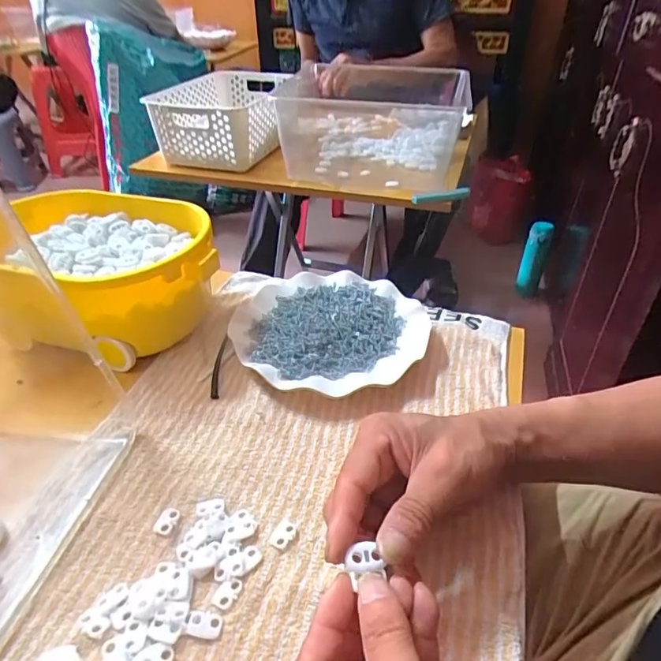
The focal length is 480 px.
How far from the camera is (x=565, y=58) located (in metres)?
1.37

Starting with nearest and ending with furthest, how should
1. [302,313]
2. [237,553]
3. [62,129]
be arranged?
[237,553], [302,313], [62,129]

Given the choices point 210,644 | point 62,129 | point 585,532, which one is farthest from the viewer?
point 62,129

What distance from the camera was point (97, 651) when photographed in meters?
0.26

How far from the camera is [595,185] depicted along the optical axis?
125.9cm

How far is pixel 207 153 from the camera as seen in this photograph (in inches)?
33.66

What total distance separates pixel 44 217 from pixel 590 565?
0.62 metres

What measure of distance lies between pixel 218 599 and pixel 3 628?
0.12 meters

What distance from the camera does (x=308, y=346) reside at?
1.466 feet

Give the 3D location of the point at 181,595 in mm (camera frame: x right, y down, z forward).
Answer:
(-88, 157, 283)

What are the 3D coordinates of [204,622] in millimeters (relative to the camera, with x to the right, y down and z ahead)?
(-72, 166, 272)

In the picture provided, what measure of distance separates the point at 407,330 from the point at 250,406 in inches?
6.63

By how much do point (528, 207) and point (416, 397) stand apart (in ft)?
5.00

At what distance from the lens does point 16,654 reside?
265 millimetres

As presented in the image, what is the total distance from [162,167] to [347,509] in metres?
0.84

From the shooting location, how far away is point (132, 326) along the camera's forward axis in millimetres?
423

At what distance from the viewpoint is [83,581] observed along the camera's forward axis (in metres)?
0.29

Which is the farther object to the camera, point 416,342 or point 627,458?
point 416,342

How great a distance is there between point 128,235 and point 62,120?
2.36 m

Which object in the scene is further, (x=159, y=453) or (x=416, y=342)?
(x=416, y=342)

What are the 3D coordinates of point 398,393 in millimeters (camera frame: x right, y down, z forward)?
(60, 56, 420)

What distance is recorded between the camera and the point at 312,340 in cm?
45.3

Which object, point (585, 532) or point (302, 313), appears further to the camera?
point (302, 313)
